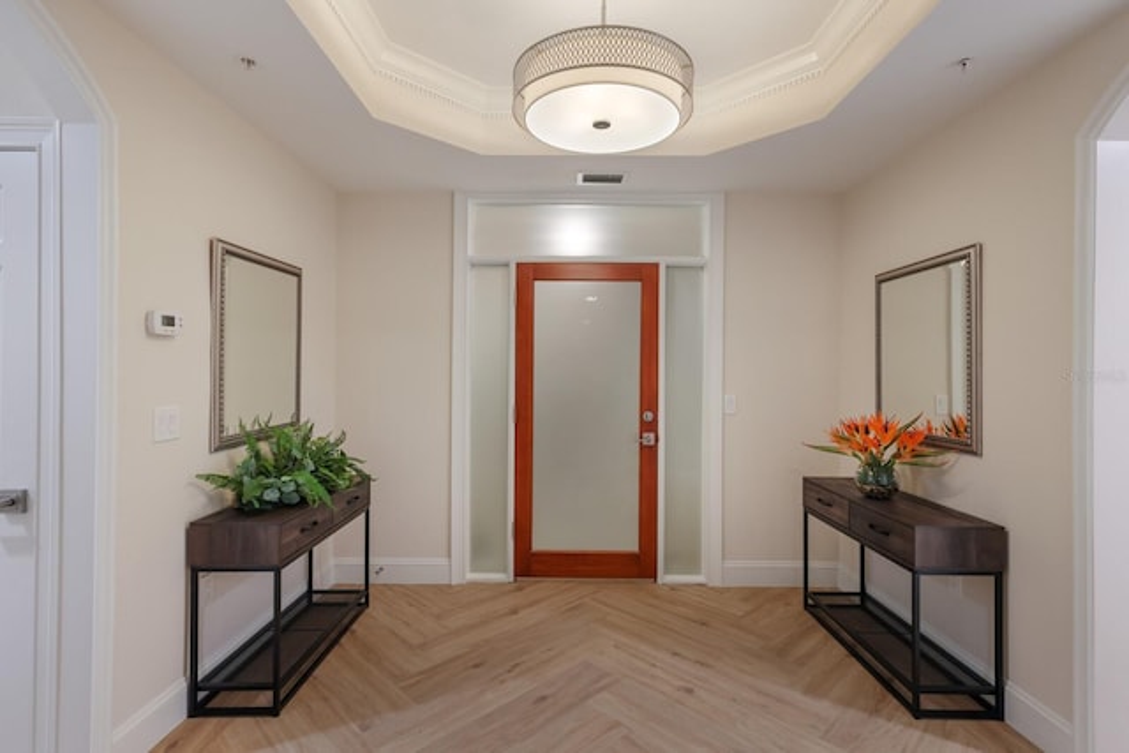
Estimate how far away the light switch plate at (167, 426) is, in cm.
209.4
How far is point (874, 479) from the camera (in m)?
2.695
